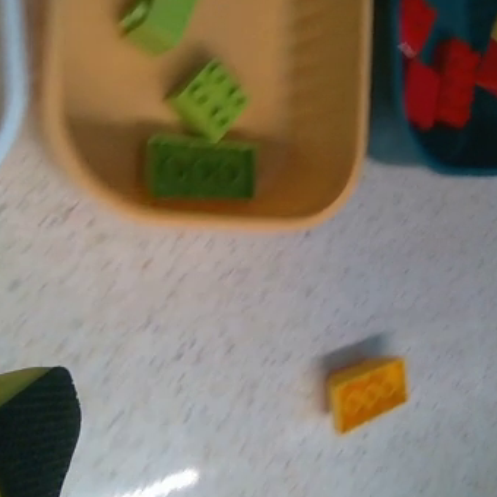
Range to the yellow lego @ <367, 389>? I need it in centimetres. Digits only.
37.1
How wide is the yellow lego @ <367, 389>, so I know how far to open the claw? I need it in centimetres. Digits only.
3.7
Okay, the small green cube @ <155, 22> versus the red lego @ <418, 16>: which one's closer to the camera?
small green cube
